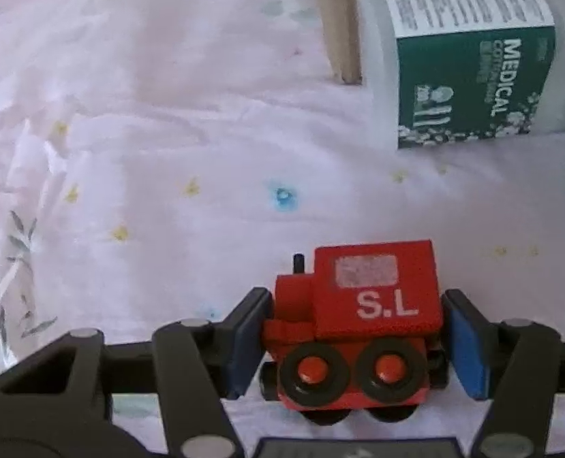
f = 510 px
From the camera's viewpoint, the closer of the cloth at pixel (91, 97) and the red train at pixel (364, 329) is the red train.
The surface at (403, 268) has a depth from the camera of 14.1 cm.
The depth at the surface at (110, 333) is 17.3 cm.
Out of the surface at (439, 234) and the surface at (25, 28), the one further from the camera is the surface at (25, 28).
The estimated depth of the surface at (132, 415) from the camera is 15.8 cm.
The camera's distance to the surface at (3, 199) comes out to 20.9 cm.
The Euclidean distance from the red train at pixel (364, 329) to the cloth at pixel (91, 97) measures 17.7 cm.
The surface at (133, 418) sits 15.7 cm from the camera.
